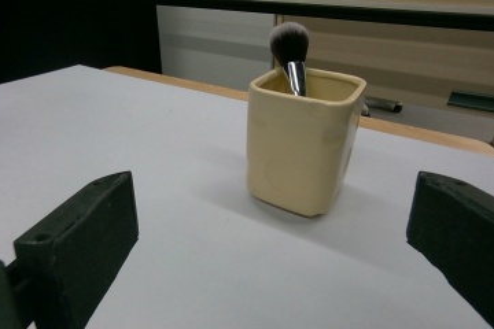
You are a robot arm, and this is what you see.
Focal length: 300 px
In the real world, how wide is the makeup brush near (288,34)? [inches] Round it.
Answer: about 1 inch
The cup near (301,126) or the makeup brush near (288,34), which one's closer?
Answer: the cup
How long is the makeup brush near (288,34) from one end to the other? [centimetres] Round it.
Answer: about 5 centimetres
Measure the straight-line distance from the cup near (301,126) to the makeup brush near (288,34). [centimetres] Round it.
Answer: about 9 centimetres
